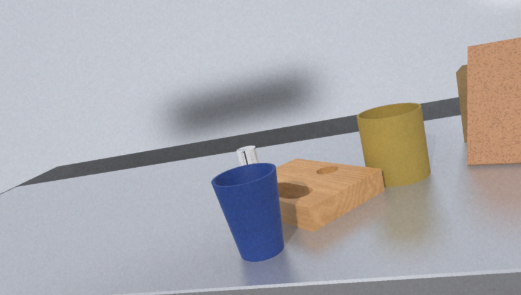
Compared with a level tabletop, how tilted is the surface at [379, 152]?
90 deg
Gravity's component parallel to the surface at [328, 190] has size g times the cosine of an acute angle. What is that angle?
90 deg
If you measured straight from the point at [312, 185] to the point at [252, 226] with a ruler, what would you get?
13.4 centimeters
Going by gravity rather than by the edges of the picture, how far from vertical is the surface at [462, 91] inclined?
0 deg
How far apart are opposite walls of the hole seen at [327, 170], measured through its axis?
3.0 centimeters
